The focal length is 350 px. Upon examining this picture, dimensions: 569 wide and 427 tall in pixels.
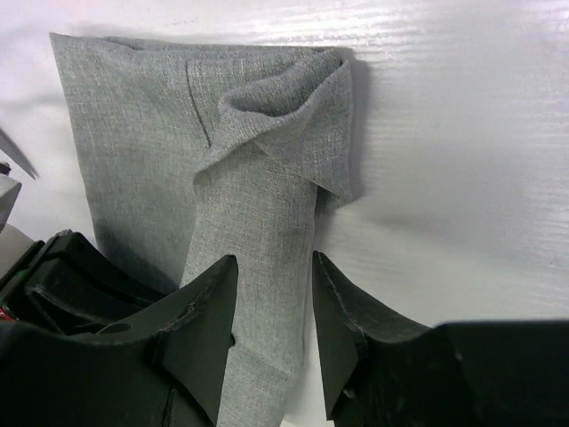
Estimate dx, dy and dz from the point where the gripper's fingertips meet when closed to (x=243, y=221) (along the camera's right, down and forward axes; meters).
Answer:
(-0.017, -0.016, 0.032)

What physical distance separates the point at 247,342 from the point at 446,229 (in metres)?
0.137

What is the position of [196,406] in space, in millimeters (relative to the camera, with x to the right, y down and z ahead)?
(-21, 44, 81)

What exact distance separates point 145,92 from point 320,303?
0.489 ft

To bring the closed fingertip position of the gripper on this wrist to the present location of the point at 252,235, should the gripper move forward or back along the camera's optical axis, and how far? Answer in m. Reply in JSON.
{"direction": "forward", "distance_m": 0.032}

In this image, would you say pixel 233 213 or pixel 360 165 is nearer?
pixel 360 165

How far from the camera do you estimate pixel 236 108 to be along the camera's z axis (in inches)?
5.78

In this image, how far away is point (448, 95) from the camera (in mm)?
134

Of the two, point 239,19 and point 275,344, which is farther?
point 275,344

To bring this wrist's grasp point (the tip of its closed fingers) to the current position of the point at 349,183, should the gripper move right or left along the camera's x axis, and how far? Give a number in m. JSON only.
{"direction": "right", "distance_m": 0.035}

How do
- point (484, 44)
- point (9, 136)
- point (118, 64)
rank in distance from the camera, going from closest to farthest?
1. point (484, 44)
2. point (118, 64)
3. point (9, 136)

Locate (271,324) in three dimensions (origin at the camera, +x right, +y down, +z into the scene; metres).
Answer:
(-0.008, 0.062, 0.203)

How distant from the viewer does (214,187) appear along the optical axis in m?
0.185

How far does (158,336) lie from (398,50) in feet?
0.431

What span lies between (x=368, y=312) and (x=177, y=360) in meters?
0.044

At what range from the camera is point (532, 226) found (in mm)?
138

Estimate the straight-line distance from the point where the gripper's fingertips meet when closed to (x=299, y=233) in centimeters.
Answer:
3.0

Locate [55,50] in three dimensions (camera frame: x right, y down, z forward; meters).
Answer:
(-0.128, -0.092, 0.192)

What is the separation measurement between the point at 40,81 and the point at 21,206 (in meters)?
0.148

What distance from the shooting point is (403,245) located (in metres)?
0.167

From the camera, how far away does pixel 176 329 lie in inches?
2.80

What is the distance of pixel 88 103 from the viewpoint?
20.4 centimetres

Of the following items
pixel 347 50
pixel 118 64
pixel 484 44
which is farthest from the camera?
pixel 118 64

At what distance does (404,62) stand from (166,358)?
13.2 cm

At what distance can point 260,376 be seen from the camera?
0.230 metres

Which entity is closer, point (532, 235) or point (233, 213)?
point (532, 235)

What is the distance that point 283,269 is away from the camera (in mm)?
184
